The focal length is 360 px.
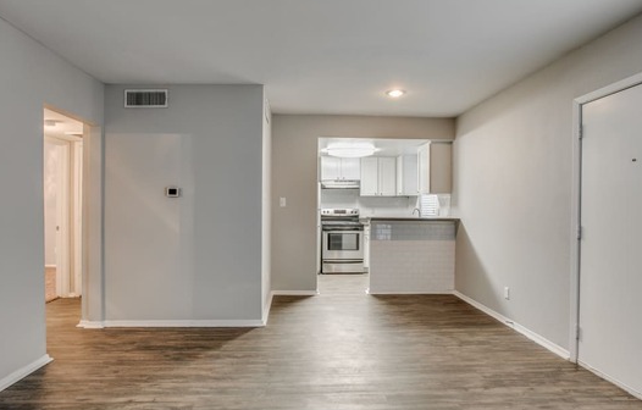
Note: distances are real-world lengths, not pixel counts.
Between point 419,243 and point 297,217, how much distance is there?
176 centimetres

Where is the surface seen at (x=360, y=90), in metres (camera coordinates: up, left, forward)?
(1.20, -0.41, 3.87)

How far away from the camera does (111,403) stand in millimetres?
2215

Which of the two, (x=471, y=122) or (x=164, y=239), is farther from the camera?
(x=471, y=122)

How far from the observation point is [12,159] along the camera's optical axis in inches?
95.7

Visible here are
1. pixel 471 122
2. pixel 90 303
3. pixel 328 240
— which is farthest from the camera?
pixel 328 240

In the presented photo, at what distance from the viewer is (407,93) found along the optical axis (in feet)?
13.0

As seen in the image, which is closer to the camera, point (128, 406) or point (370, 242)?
point (128, 406)

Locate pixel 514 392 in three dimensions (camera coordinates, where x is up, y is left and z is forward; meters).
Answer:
(-1.23, -1.27, 2.45)

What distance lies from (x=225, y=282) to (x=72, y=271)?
105 inches

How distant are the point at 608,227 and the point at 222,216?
3.17 m

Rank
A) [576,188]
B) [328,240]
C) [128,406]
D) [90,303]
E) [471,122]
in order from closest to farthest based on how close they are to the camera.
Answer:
1. [128,406]
2. [576,188]
3. [90,303]
4. [471,122]
5. [328,240]

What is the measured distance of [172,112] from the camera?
3.63 meters

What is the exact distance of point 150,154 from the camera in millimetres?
3607

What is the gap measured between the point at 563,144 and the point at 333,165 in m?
4.39

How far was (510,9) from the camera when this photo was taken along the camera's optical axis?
2.26 m

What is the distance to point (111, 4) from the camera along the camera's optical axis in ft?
7.10

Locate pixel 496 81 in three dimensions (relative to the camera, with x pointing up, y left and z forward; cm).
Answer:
(121, -170, 362)

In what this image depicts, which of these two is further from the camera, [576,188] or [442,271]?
[442,271]

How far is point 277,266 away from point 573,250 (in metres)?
3.27

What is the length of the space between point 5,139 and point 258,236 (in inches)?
82.7

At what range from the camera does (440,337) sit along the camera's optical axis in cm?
343

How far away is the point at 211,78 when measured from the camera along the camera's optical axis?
11.5 feet
